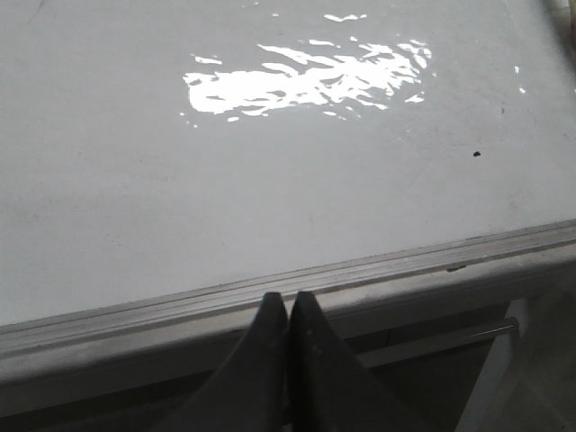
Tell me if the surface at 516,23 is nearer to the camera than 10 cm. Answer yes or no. No.
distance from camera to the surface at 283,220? 18 cm.
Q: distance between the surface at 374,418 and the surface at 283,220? 12 cm.
